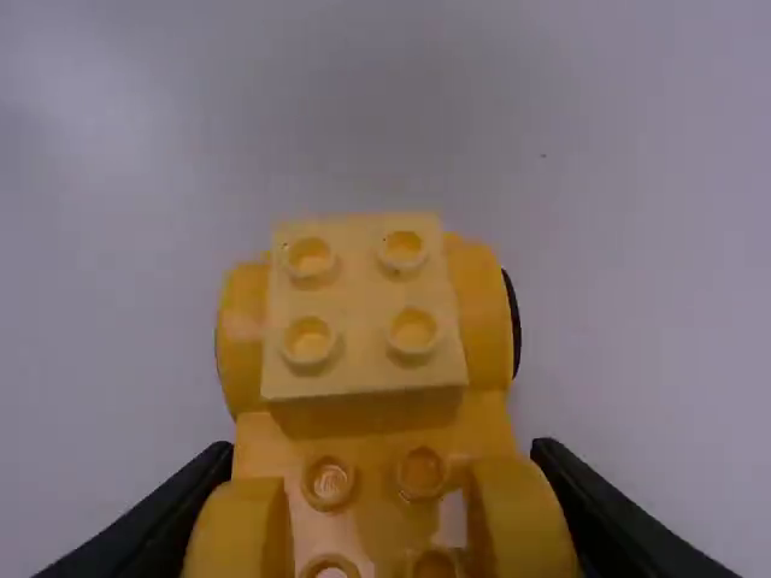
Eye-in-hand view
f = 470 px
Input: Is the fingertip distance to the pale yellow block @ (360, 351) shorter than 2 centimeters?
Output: No.
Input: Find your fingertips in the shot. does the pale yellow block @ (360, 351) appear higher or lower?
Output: Higher.
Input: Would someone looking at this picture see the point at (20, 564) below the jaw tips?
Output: Yes.
